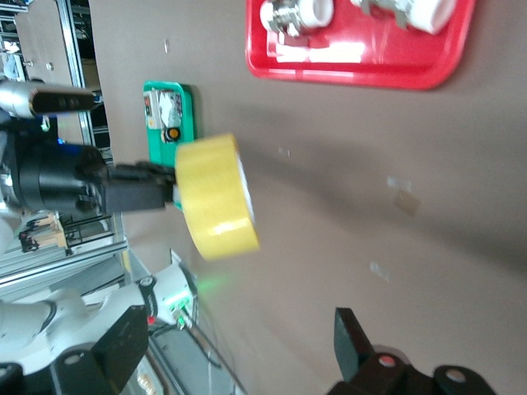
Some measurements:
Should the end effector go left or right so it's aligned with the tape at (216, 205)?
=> Left.
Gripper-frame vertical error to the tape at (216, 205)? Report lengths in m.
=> Up: 0.037 m.
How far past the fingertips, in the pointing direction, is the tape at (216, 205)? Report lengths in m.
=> 0.148 m.
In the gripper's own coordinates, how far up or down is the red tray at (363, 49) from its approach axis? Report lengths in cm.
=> Up: 21.3 cm.
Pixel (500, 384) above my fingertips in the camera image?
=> No.
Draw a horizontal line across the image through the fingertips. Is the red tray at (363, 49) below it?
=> No.
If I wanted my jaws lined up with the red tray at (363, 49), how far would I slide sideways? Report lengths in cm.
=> Right: 13.2 cm.
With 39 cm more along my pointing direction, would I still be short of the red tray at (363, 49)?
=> No.
